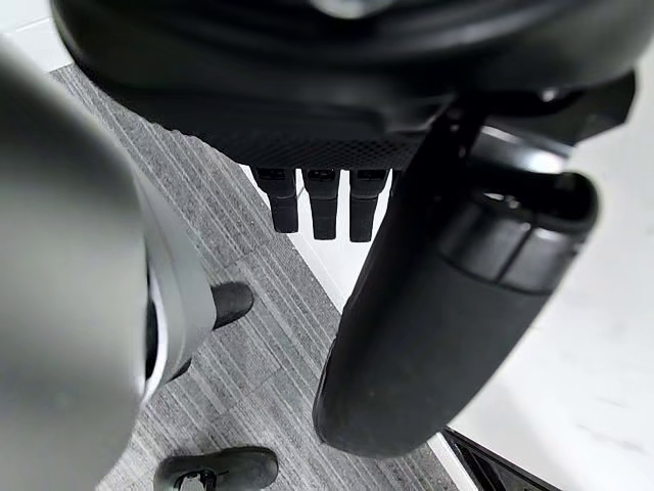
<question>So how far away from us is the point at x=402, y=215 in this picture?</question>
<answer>4.7 cm</answer>
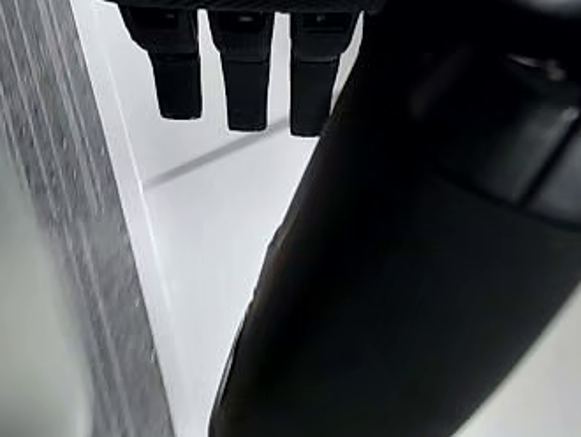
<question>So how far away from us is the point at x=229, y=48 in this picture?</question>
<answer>12.0 cm</answer>
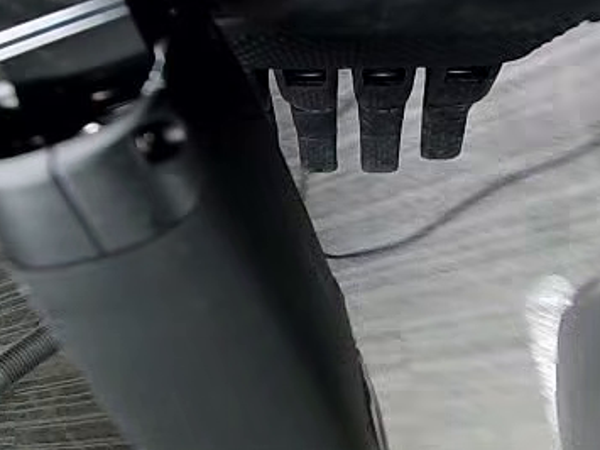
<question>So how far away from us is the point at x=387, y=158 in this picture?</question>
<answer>18.3 cm</answer>
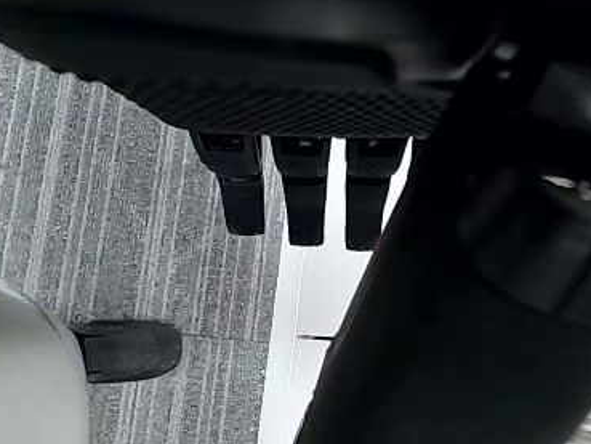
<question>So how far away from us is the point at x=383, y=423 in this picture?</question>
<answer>5.1 cm</answer>
